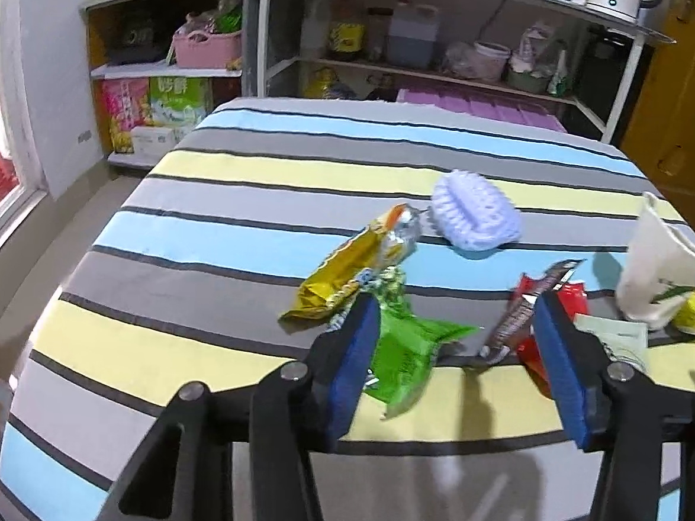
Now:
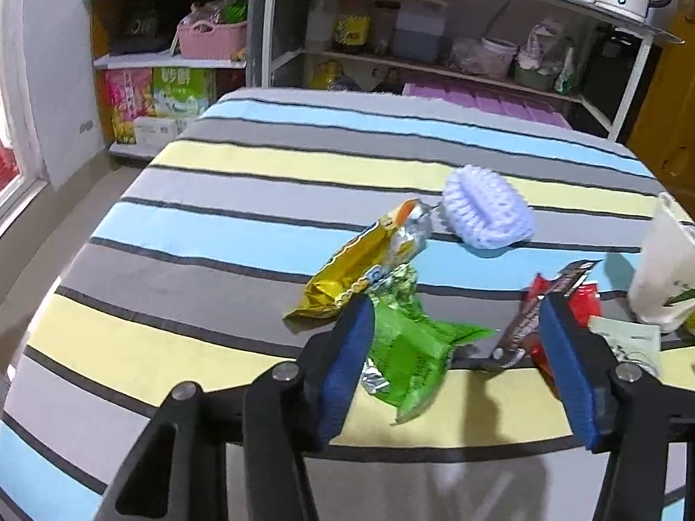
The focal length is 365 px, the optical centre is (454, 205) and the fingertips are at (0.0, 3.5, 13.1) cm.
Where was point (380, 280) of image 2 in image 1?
[370, 282]
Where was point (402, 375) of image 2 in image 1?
[391, 372]
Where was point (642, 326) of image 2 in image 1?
[628, 324]
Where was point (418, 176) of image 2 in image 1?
[408, 181]
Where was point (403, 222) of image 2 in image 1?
[393, 226]
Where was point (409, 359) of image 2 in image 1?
[397, 357]
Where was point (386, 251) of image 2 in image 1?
[377, 254]
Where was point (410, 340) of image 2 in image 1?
[398, 338]
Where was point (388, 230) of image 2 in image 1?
[378, 234]
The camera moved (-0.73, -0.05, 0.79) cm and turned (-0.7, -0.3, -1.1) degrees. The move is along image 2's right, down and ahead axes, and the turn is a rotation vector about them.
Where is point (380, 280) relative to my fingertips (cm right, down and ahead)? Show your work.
In image 1: (370, 282)
Lens distortion: small
Corrected for the turn = (370, 282) rotated by (0.7, 0.3, 1.1) degrees = (371, 276)
Parallax in x = 371 − 380 = -9 px, too small to triangulate
Depth ≈ 19.5 cm
Right of the camera ≈ -4.1 cm
Down from the camera ≈ 4.1 cm
From the fingertips = (right, down, depth) − fingertips = (-4.1, 4.1, 19.5) − (0.0, 3.5, 13.1) = (-4.1, 0.6, 6.4) cm
If I closed now, would that point be between the fingertips? no
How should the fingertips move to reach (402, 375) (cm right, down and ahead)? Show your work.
In image 1: (391, 372)
Lens distortion: too large to triangulate
Depth ≈ 14.9 cm
Right of the camera ≈ -2.3 cm
Down from the camera ≈ 7.6 cm
From the fingertips = (right, down, depth) − fingertips = (-2.3, 7.6, 14.9) − (0.0, 3.5, 13.1) = (-2.3, 4.1, 1.8) cm
If I closed now, would that point be between the fingertips? no
